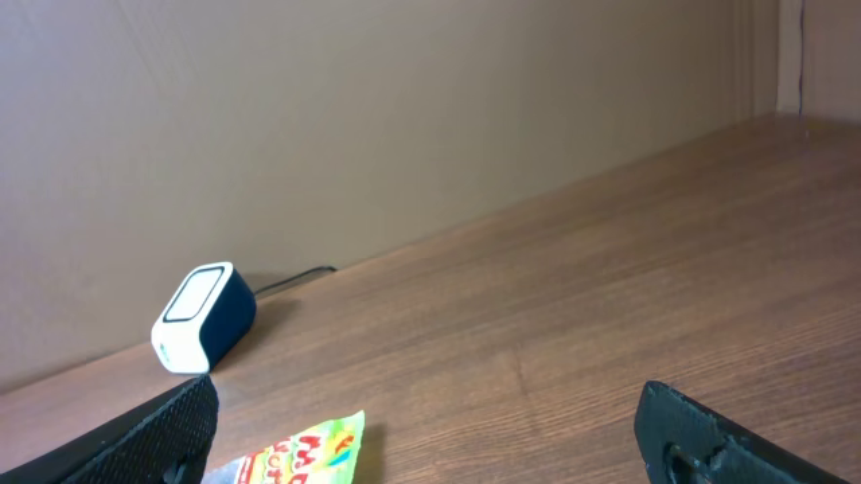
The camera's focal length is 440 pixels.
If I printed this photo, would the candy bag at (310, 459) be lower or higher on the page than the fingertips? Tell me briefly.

In the photo, the candy bag at (310, 459) appears lower than the fingertips.

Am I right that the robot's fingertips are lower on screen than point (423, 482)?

No.

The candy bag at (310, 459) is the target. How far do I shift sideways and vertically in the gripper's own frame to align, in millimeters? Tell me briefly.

You'd move 84 mm left and 198 mm down.

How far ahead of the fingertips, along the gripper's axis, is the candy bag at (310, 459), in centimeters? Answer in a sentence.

Projected onto the approach axis, the distance from the fingertips to the candy bag at (310, 459) comes to 14.3 cm.

